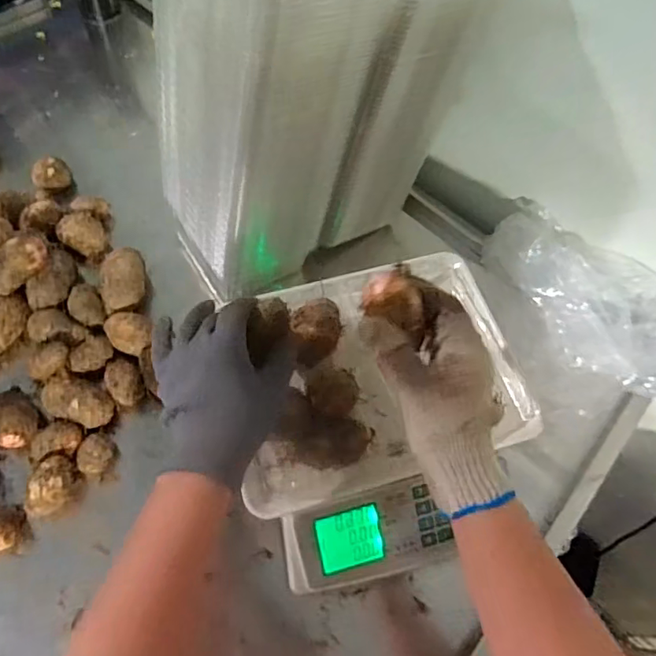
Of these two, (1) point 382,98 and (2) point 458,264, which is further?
(2) point 458,264

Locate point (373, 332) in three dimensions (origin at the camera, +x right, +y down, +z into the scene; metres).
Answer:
(0.031, 0.002, 0.370)

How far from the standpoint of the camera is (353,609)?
1.744 ft

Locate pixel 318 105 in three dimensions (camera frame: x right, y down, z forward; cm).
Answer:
(-0.8, -18.9, 44.1)

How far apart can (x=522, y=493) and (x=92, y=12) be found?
0.936 m

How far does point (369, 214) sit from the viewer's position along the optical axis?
66.8 cm

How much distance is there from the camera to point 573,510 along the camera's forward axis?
22.67 inches

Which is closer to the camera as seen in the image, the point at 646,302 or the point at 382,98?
the point at 382,98

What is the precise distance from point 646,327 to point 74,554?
1.991 feet

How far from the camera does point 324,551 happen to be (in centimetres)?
50.1

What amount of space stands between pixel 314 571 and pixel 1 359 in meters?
0.401

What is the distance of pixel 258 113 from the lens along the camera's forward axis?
40.4cm

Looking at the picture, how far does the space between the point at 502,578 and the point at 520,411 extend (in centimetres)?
19.8

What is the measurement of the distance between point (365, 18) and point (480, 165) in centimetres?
35.2

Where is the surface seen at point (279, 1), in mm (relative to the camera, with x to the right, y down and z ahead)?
(-31, -215, 335)

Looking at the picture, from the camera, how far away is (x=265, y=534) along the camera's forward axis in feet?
1.772

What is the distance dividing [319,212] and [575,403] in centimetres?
36.4

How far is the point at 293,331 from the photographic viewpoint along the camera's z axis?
19.60 inches

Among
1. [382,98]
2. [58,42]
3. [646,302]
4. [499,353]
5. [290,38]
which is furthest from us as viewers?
[58,42]

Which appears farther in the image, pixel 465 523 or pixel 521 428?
pixel 521 428

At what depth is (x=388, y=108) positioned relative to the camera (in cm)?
51.1

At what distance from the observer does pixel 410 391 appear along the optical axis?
368 millimetres

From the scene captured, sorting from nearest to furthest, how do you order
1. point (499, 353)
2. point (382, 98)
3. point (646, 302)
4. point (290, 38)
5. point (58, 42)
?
point (290, 38), point (382, 98), point (499, 353), point (646, 302), point (58, 42)
